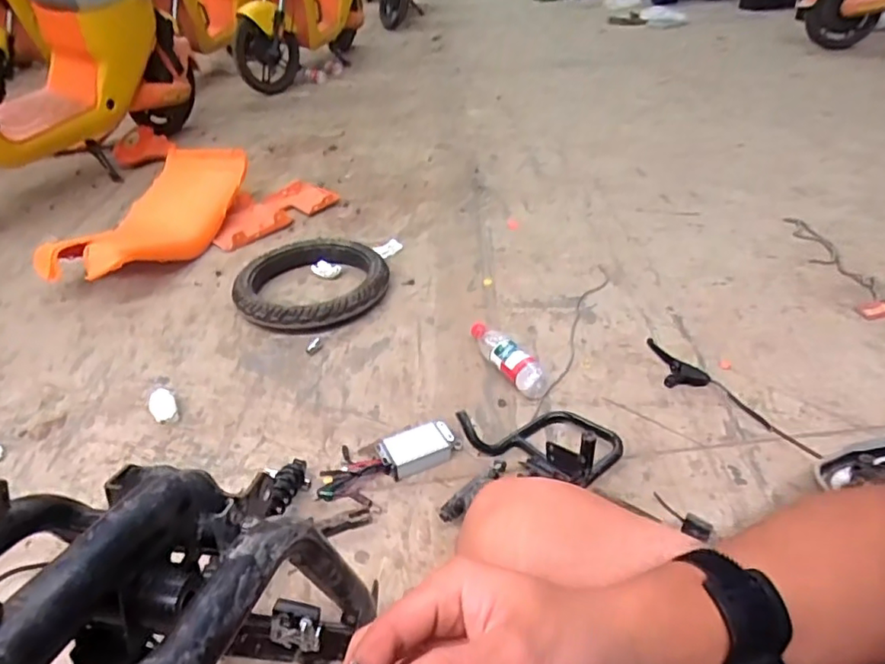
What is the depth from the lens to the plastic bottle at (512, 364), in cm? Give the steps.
Opposite edges: (474, 322), (543, 390)
Physical span across the line of sight ≈ 19.5 cm
Apparent span = √((543 - 474)² + (390 - 322)²) = 97 px
Focal length ≈ 580 px
Depth = focal length · physical span / apparent span = 580 · 19.5 / 97 = 116.6 cm
